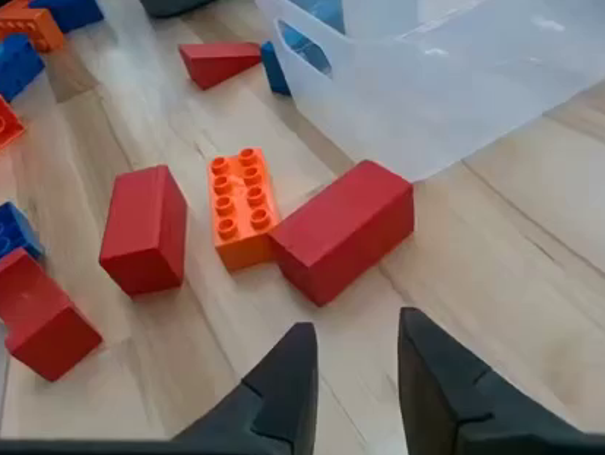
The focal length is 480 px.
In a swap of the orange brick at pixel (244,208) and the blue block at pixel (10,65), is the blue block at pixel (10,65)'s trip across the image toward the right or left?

right

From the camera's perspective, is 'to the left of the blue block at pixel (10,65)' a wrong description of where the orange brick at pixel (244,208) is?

yes

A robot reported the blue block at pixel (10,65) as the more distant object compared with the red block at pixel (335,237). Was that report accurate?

yes

